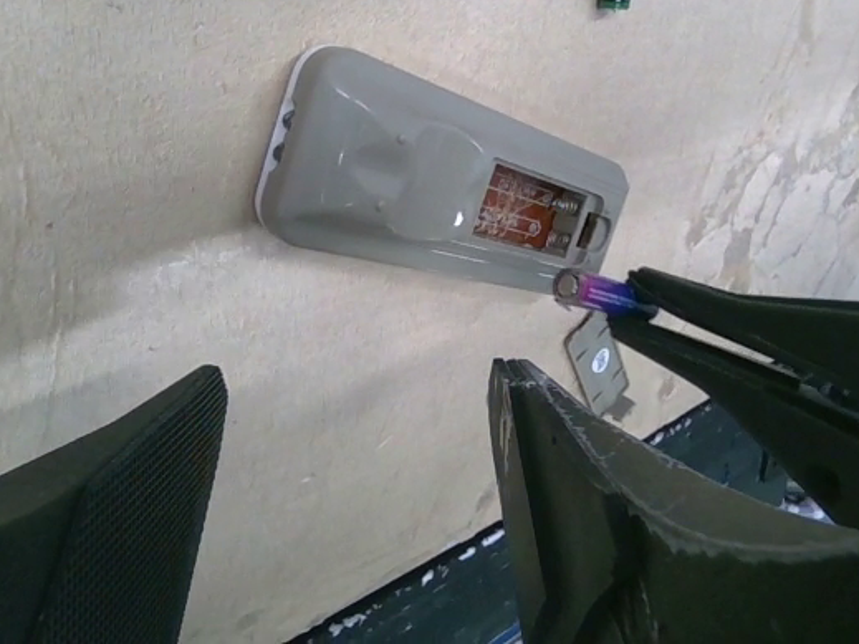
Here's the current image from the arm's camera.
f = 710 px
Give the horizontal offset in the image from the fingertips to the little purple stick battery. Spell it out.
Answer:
Right: six centimetres.
